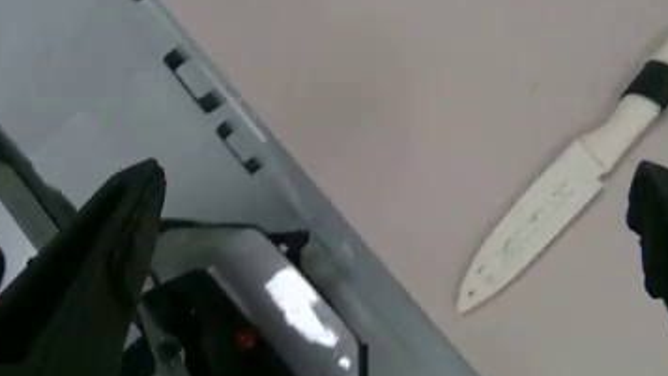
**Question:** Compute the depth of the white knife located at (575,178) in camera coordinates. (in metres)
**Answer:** 0.314

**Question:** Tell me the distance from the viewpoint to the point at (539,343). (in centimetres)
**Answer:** 29.9

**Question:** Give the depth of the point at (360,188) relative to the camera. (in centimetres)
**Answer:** 33.7

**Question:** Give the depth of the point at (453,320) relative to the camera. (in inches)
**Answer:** 12.1

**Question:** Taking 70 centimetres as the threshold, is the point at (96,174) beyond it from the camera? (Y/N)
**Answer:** Y

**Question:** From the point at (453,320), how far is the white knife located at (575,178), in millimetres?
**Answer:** 98

